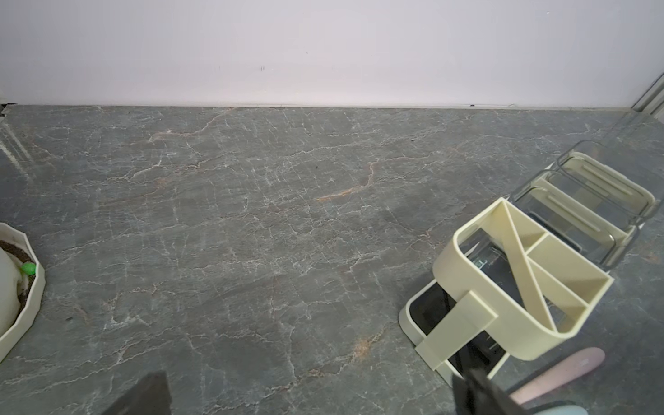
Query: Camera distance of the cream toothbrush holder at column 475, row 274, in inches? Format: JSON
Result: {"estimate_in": 7.9}
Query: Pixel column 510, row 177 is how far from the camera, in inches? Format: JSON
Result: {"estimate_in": 17.9}
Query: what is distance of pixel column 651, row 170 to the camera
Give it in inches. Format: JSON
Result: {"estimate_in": 20.6}
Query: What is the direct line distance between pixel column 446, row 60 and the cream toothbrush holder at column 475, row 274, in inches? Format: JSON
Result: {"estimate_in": 17.6}
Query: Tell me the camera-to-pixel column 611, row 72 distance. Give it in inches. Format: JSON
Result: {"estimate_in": 24.9}
